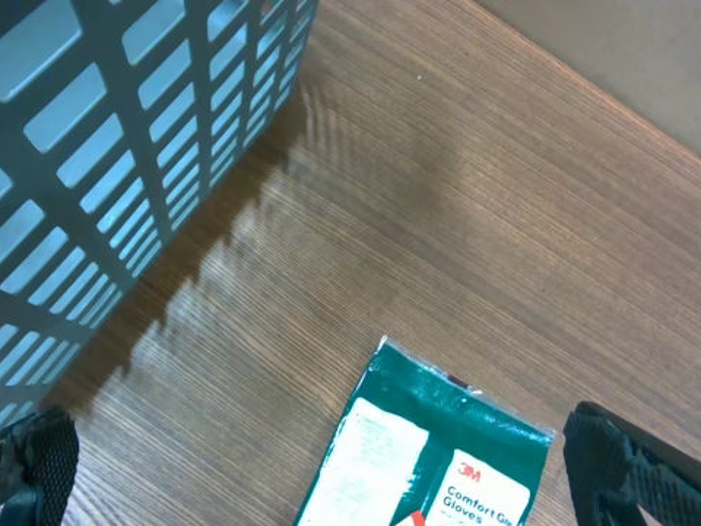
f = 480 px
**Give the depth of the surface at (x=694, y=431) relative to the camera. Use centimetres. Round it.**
36 centimetres

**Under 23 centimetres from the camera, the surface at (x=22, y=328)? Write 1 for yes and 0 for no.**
1

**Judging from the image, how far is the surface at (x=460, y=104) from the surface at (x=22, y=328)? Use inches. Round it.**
14 inches

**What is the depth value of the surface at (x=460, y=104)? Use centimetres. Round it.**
42 centimetres

